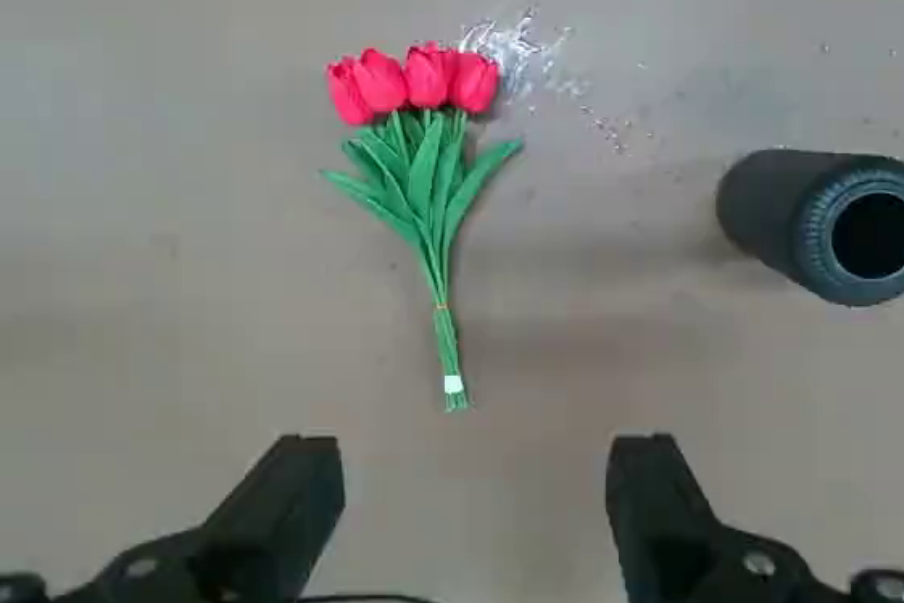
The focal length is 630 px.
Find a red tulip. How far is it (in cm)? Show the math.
Position in the image: (474, 86)
Opposite edges: (467, 111), (481, 56)
Apparent size = sqrt((481 - 467)^2 + (111 - 56)^2) = 57 px
Real size: about 4.6 cm
Depth = focal length * real size / apparent size = 630 * 4.6 / 57 = 50.8 cm
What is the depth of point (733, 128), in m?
0.549
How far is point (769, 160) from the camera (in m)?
0.500
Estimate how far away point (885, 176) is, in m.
0.372
